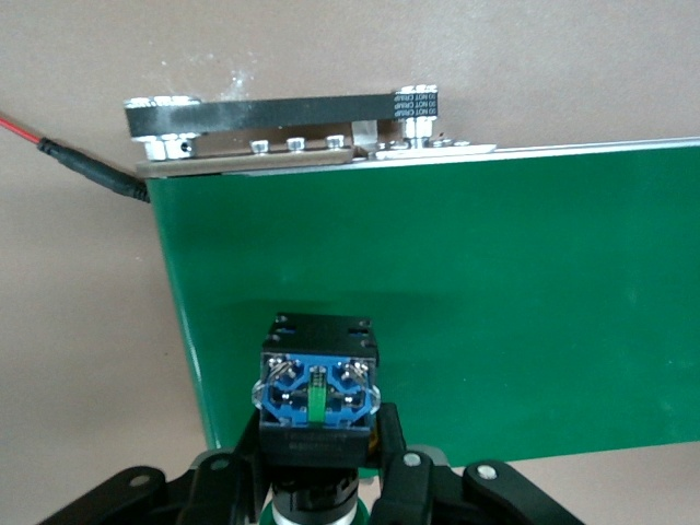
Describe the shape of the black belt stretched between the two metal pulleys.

A long, narrow loop

Relative to the dark-green belt at pixel 492,306, how far back does the point at 588,115 sit, in mm?

~48 mm.

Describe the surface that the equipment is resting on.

The equipment rests on a plain, light brown or beige surface.

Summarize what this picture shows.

A black robotic gripper holds a blue and black component with a green part in its middle above a green conveyor belt, which has a pulley drive along one side.

